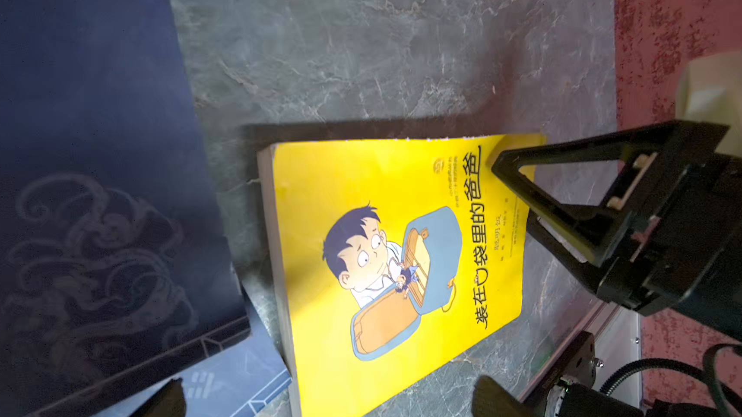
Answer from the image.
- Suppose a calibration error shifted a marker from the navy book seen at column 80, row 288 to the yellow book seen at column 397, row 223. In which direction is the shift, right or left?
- right
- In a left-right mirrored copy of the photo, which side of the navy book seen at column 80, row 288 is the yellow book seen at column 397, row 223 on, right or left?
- left
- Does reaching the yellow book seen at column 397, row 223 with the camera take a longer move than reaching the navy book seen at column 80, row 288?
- yes
